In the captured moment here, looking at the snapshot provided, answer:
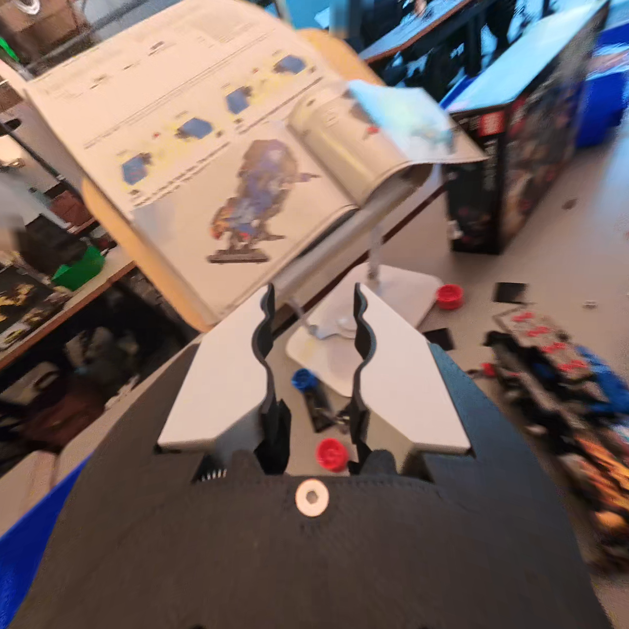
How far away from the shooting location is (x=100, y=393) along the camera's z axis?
1.895 meters

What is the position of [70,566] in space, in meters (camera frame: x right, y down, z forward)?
(-0.041, 0.042, 0.044)

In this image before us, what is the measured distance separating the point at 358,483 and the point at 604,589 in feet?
0.879

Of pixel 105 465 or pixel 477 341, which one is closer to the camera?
pixel 105 465

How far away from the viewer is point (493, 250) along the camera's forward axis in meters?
0.380

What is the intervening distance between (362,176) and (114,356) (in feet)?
8.531

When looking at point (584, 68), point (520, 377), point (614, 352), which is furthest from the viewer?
point (584, 68)

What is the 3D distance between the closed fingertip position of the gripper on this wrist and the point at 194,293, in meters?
0.137

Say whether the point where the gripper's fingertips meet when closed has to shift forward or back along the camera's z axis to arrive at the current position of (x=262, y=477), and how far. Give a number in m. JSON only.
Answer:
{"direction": "back", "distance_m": 0.099}

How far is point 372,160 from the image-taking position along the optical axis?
236mm

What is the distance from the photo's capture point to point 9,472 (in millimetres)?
489

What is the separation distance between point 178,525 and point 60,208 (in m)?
4.393

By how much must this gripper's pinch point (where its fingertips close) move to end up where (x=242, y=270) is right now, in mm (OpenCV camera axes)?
(-65, -24, 85)

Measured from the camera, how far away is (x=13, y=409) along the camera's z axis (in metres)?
1.706

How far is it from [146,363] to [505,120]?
2.346 meters

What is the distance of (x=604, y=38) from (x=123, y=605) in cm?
86.6

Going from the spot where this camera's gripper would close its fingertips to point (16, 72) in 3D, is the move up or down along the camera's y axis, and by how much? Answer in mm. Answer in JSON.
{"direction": "up", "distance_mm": 3379}

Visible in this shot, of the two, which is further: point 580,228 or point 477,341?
point 580,228

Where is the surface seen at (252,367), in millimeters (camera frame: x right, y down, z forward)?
(-19, 17, 82)

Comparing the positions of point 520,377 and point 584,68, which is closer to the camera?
point 520,377

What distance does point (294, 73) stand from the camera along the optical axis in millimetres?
296

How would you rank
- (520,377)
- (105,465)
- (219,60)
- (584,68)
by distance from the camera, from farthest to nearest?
1. (584,68)
2. (219,60)
3. (520,377)
4. (105,465)

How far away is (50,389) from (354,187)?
8.127 feet

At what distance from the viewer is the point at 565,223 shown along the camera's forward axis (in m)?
0.367

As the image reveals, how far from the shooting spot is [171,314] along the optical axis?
90.35 inches

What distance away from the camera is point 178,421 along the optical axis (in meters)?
0.067

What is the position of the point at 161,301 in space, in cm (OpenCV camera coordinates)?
(-118.9, -9.8, 205.3)
